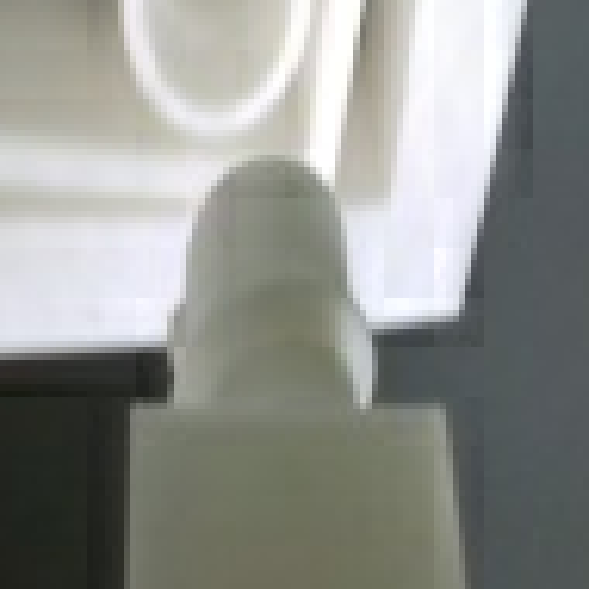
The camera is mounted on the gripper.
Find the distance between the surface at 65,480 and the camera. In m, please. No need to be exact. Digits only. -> 0.25
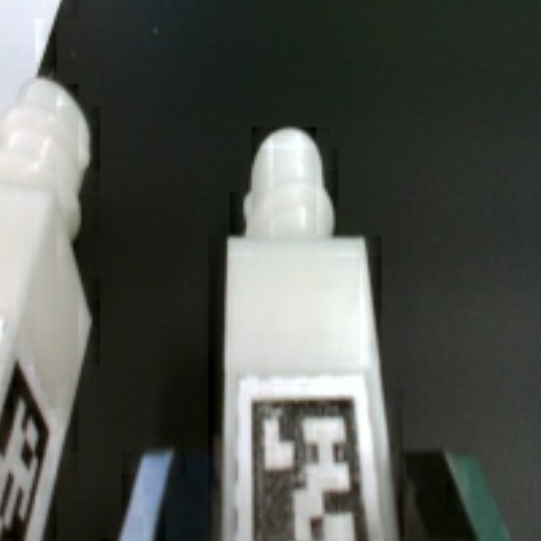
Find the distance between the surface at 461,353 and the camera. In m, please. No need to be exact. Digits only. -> 0.12
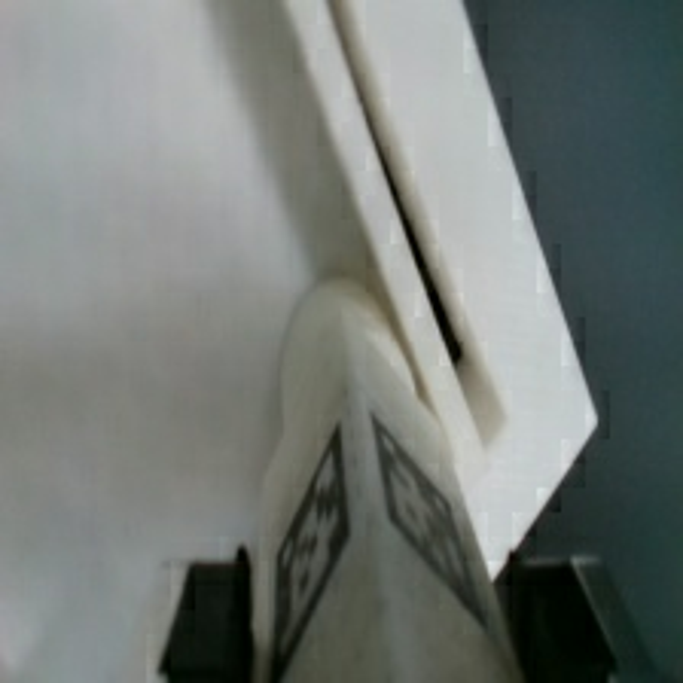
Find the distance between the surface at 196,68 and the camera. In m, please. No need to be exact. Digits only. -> 0.12
